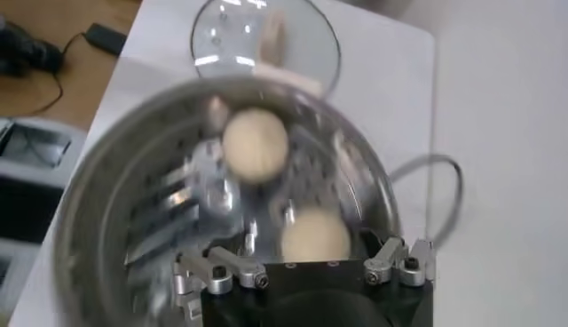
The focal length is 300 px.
Input: What's the range from the camera to the pot at column 115, row 222? No need to be exact. Spell it out.
Output: two hundred eighty-nine millimetres
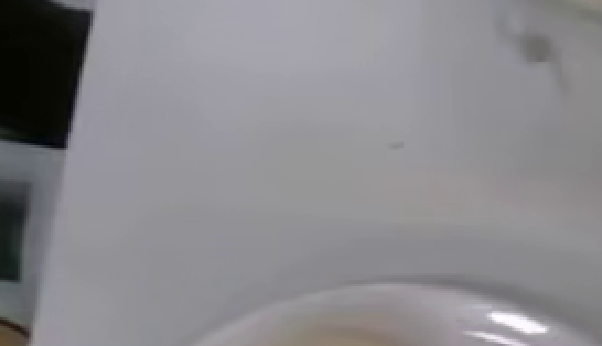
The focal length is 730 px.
Input: What's the range from the camera to point column 435, row 307? No need to be exact. Spell it out.
Output: three hundred twenty millimetres
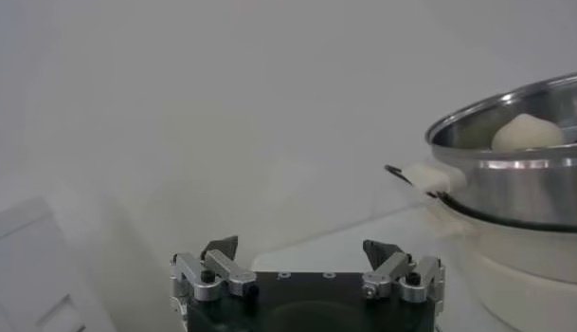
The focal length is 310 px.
Input: What's the range from the camera to point column 219, row 213? No need to be exact. Spell it out.
Output: six hundred seventy-eight millimetres
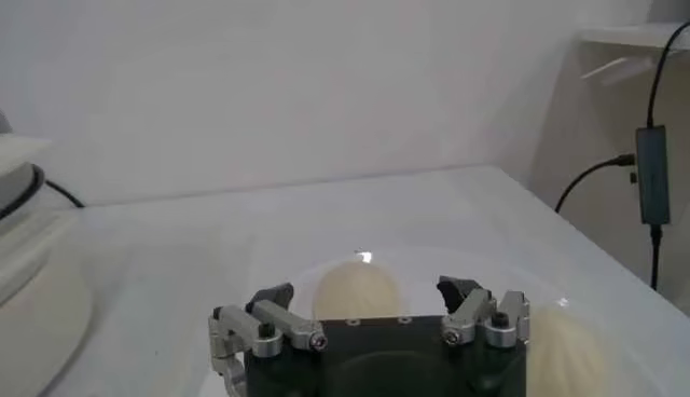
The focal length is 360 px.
Input: What's the range from the camera to point column 81, row 210? No need to be exact. Spell it out.
Output: five hundred sixty-one millimetres
